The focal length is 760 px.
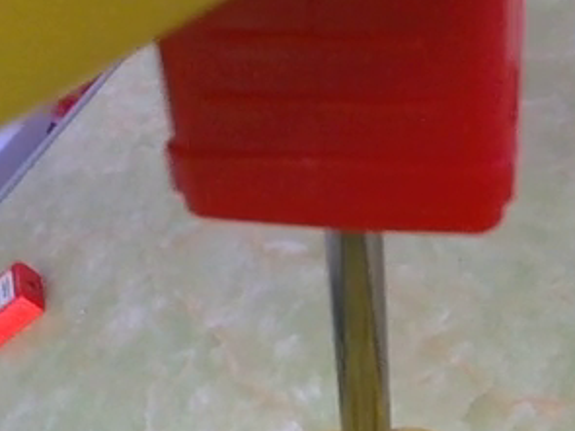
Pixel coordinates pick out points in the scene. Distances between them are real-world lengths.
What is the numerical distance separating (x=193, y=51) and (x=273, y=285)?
0.372 m

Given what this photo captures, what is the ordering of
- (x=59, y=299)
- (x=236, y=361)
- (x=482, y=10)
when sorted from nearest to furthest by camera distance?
(x=482, y=10), (x=236, y=361), (x=59, y=299)

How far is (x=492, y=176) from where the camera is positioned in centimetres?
4.0

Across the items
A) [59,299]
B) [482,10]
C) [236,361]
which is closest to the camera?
[482,10]

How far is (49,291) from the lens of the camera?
1.700ft

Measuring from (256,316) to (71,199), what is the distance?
0.747 ft

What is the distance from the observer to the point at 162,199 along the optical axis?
20.05 inches

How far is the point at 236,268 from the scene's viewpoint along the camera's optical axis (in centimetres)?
43.4

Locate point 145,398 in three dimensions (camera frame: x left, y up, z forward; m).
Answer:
(0.074, -0.096, 0.414)

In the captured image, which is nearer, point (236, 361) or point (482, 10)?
point (482, 10)

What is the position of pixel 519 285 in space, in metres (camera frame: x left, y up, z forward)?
(-0.102, -0.031, 0.329)

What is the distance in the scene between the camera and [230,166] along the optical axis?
4.4 cm

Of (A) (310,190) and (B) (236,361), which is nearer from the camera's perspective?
(A) (310,190)

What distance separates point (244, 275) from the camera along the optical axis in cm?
42.6

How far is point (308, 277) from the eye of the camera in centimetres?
39.9

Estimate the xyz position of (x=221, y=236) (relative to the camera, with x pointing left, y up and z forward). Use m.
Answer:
(0.038, -0.012, 0.456)

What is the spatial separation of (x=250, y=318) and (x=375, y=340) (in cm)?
35.1

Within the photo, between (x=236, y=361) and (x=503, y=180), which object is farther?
(x=236, y=361)

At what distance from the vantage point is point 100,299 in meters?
0.484

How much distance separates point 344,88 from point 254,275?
0.385m

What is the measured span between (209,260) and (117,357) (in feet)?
0.244

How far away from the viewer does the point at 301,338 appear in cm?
38.0
